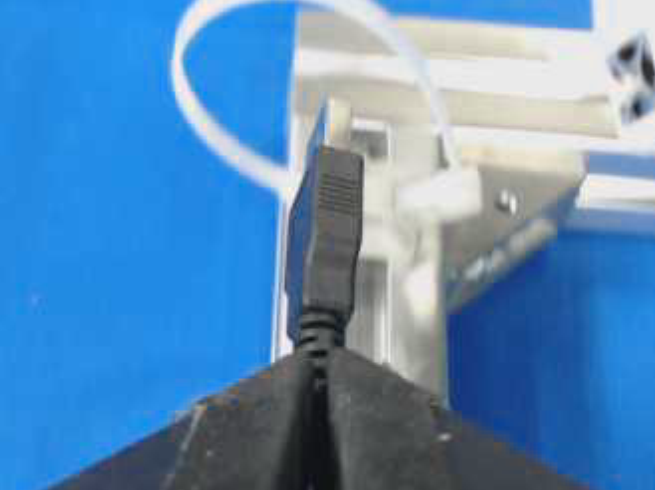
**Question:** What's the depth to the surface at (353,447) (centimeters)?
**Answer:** 10.8 cm

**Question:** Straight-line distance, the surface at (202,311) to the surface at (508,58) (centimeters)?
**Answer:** 7.8 cm

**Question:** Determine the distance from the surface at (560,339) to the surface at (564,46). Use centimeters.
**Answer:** 5.8 cm

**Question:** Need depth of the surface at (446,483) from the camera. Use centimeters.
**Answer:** 10.2 cm

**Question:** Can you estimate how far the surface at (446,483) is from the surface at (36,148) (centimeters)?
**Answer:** 18.7 cm

